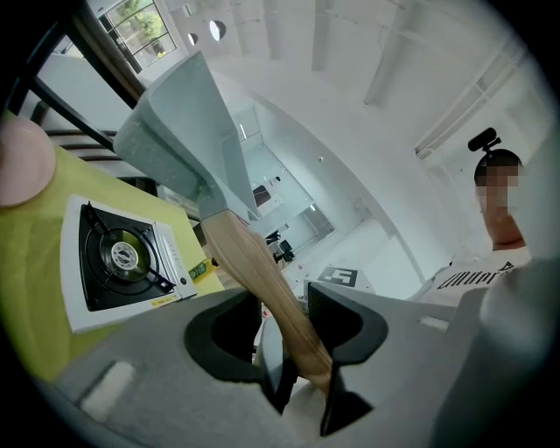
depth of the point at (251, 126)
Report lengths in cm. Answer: The point at (251, 126) sits about 332.5 cm away.
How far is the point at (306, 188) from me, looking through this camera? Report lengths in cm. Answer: It's roughly 354.4 cm from the lens.
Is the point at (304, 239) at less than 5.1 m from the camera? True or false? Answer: False.
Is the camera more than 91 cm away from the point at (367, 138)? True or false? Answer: True.
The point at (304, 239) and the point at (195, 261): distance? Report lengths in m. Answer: Somewhere around 6.315 m.
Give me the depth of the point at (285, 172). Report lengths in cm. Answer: Around 372.5 cm.
